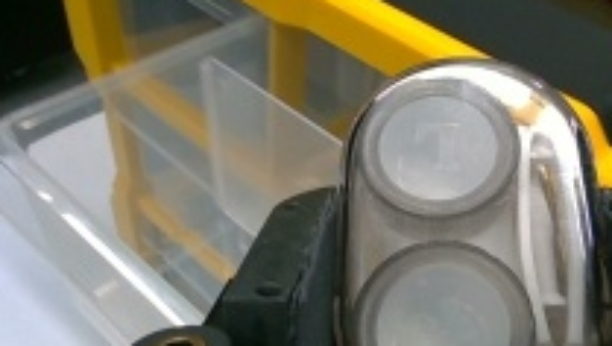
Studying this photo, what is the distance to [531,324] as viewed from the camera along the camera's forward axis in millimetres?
75

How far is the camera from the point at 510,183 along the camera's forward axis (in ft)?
0.267

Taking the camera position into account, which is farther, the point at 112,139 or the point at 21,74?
the point at 21,74

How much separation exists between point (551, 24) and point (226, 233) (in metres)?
0.147

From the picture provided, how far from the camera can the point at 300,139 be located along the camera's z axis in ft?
0.664

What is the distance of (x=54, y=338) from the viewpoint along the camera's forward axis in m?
0.476

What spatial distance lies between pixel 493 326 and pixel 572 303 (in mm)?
11

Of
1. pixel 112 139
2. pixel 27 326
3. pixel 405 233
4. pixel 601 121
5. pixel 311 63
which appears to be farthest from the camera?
pixel 27 326

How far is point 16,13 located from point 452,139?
1.759 meters

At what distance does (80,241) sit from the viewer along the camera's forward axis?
0.521 feet

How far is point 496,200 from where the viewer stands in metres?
0.081

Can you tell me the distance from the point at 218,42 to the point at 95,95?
0.149ft

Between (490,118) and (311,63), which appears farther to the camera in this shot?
(311,63)

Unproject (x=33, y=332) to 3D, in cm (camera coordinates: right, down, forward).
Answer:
(-18.8, 11.3, 48.0)

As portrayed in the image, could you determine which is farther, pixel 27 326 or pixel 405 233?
pixel 27 326

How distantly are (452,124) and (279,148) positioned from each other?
129 millimetres

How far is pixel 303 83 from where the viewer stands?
26.0 centimetres

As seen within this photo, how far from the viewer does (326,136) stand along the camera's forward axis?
191mm

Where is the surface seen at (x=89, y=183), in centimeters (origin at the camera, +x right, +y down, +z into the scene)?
(-6.7, 0.4, 21.4)

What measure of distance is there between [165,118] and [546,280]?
6.69 inches

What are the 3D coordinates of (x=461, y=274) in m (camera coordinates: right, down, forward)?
(0.020, 0.013, 0.079)

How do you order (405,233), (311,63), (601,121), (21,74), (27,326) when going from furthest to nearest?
(21,74), (27,326), (311,63), (601,121), (405,233)

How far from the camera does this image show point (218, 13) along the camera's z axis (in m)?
0.255
